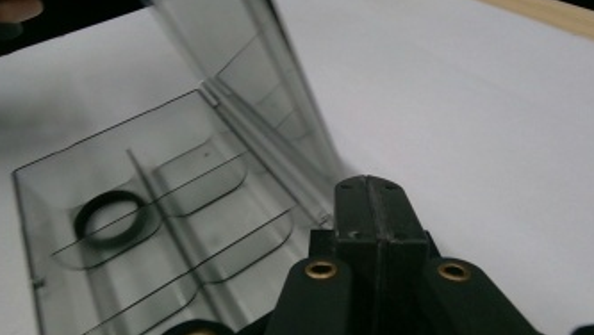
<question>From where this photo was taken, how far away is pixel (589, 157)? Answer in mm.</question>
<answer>roughly 238 mm</answer>
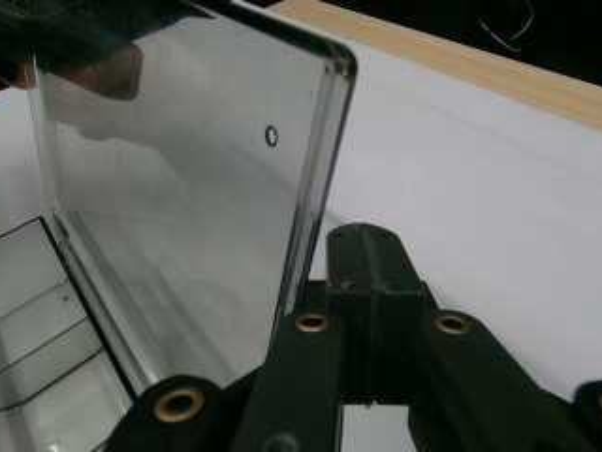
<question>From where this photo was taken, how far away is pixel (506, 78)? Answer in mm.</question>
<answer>roughly 373 mm</answer>
